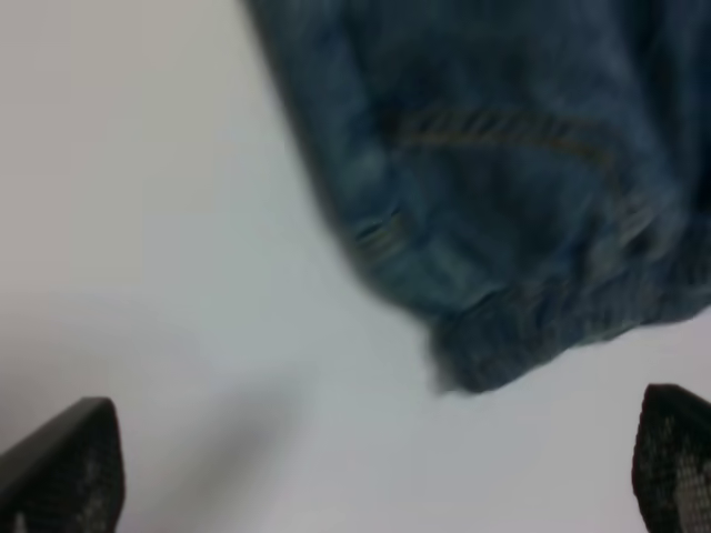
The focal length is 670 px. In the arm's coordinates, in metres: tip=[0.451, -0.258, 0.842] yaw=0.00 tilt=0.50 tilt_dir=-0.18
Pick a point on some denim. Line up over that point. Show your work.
Denim: pixel (509, 150)
Spot straight below the gripper: (196, 231)
Gap right in the image ≈ 0.088 m
Gap up in the image ≈ 0.020 m
Image right, in the arm's axes = (cos(yaw), sin(yaw)) = (cos(0.00), sin(0.00)) = (1.000, 0.000)
Image up, in the arm's axes = (-sin(yaw), cos(yaw)) = (0.000, 1.000)
Move = gap right × image right + gap up × image up = 0.088 × (1.000, 0.000) + 0.020 × (0.000, 1.000) = (0.088, 0.020) m
Target = tip + move = (0.451, -0.258) + (0.088, 0.020) = (0.539, -0.238) m
Length of the move = √(0.088² + 0.020²) = 0.090 m
Lined up to begin with (within 0.02 m)? 0.090 ≥ 0.02, so no
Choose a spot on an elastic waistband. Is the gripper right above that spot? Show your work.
Elastic waistband: pixel (519, 328)
Spot straight below the gripper: (196, 231)
Gap right in the image ≈ 0.112 m
Gap up in the image ≈ -0.055 m
Image right, in the arm's axes = (cos(yaw), sin(yaw)) = (cos(0.00), sin(0.00)) = (1.000, 0.000)
Image up, in the arm's axes = (-sin(yaw), cos(yaw)) = (0.000, 1.000)
Move = gap right × image right + gap up × image up = 0.112 × (1.000, 0.000) + (-0.055) × (0.000, 1.000) = (0.112, -0.055) m
Target = tip + move = (0.451, -0.258) + (0.112, -0.055) = (0.563, -0.313) m
Length of the move = √(0.112² + (-0.055)²) = 0.125 m
Lined up (within 0.02 m)? 0.125 ≥ 0.02, so no
